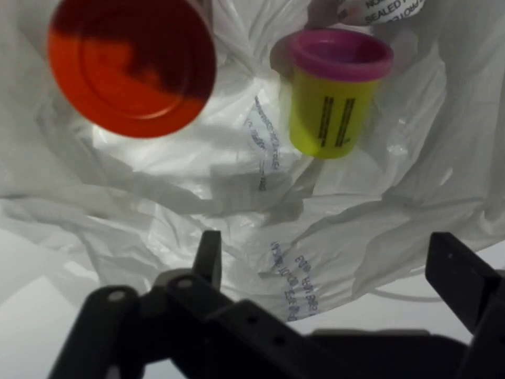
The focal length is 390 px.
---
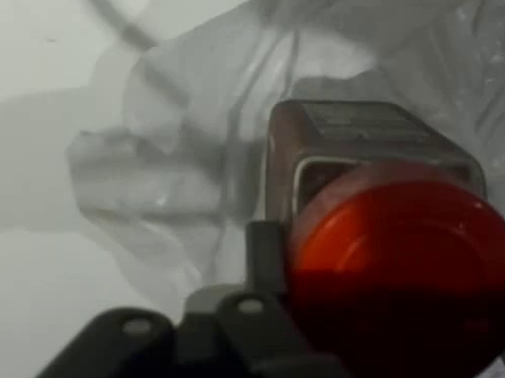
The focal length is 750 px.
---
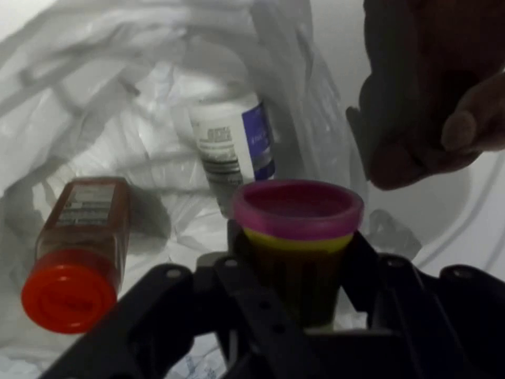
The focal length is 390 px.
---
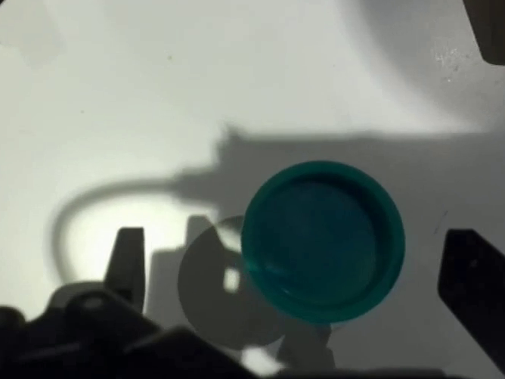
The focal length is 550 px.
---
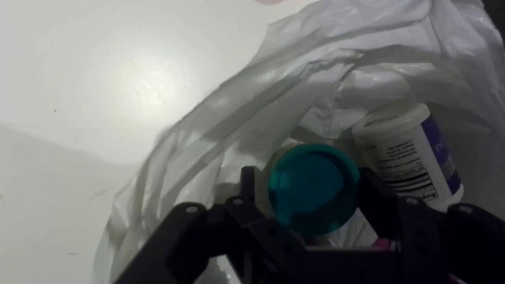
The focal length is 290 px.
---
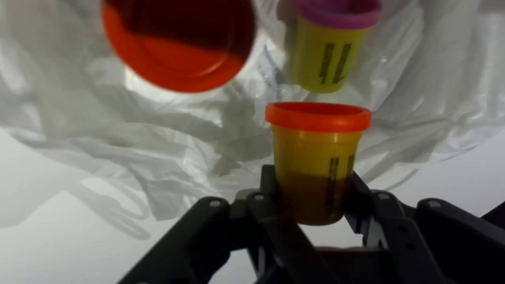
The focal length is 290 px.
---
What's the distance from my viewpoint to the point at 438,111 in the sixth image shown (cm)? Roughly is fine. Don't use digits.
twenty centimetres
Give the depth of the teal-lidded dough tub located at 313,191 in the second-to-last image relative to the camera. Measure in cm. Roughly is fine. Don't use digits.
fifteen centimetres
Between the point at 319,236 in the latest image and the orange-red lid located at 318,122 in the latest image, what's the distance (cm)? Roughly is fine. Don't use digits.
twenty-eight centimetres
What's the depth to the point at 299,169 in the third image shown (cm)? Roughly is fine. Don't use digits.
twenty-four centimetres
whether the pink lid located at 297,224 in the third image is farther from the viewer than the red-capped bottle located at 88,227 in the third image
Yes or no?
no
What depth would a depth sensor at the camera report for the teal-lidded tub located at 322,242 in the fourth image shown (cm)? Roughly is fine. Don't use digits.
nineteen centimetres
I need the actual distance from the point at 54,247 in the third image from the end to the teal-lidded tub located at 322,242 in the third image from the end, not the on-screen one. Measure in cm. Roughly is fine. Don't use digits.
twelve centimetres
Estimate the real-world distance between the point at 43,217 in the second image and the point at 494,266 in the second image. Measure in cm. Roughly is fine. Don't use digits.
twenty-seven centimetres
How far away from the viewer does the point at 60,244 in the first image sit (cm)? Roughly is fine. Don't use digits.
nineteen centimetres
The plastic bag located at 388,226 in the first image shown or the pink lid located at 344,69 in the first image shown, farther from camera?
the plastic bag
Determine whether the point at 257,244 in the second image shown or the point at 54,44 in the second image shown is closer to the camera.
the point at 257,244 in the second image shown
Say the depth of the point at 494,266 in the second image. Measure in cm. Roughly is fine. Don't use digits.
fourteen centimetres
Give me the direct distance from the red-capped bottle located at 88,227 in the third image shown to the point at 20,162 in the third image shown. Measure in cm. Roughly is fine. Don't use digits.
five centimetres
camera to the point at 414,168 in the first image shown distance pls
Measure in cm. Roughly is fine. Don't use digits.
twenty-three centimetres
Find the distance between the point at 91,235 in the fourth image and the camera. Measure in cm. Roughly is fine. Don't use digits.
twenty-three centimetres
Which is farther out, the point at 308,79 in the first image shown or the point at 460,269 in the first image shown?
the point at 308,79 in the first image shown
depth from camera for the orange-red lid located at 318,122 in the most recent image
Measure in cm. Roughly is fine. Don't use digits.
twelve centimetres
